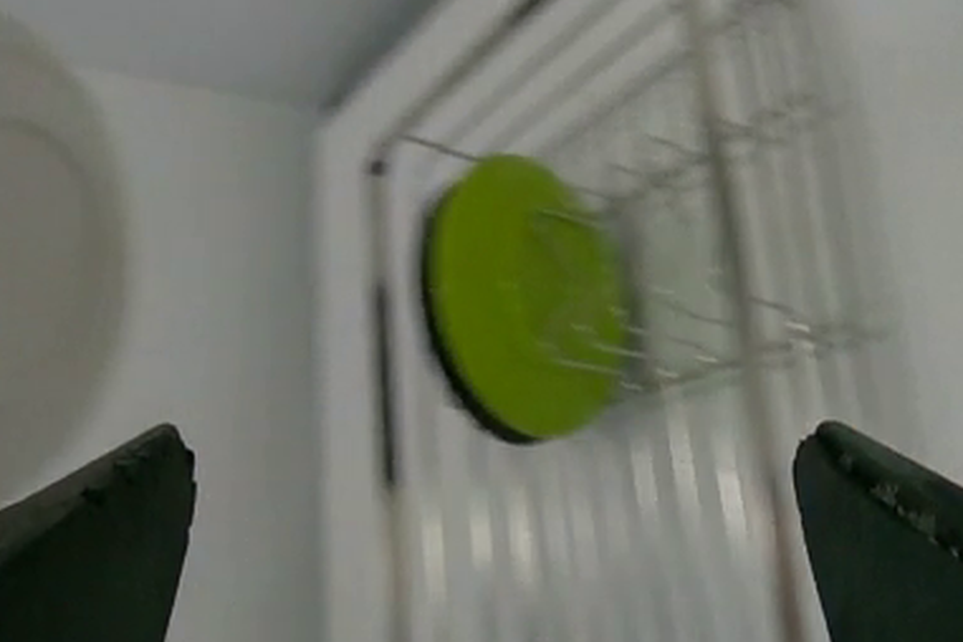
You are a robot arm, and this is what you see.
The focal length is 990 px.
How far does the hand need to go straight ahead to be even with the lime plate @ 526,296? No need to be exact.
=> Approximately 23 centimeters.
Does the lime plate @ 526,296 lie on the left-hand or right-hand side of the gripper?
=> Right.
